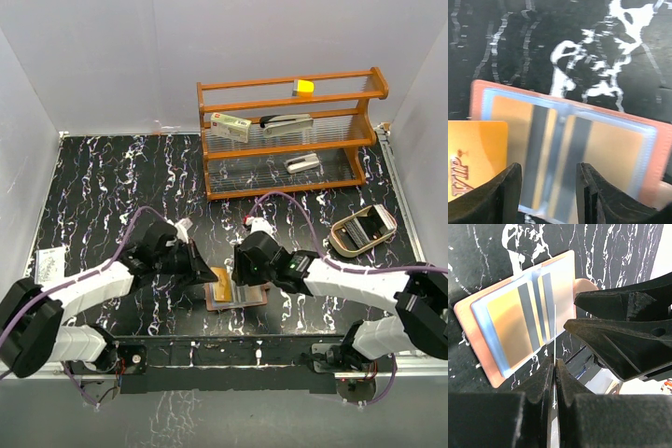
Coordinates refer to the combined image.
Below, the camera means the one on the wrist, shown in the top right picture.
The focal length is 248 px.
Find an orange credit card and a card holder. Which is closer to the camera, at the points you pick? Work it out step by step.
Orange credit card: pixel (454, 165), depth ≈ 14.4 cm
Card holder: pixel (660, 142), depth ≈ 16.7 cm
Comparison: 14.4 < 16.7
Closer to the camera: orange credit card
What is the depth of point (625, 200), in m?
0.09
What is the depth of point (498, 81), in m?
0.20
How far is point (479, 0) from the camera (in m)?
0.19
